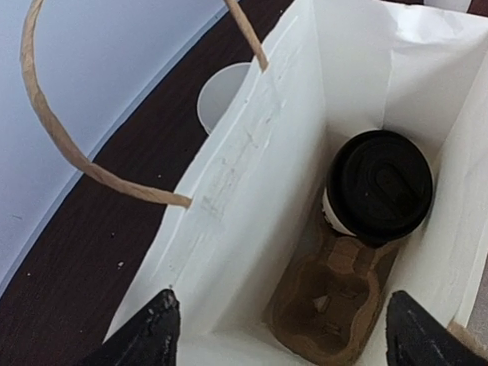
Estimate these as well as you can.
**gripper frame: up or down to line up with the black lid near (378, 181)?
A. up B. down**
B.

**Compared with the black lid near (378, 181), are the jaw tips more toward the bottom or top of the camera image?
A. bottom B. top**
A.

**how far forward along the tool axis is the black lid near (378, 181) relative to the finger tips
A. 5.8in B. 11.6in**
A.

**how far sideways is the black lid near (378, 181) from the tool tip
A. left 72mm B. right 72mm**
B.

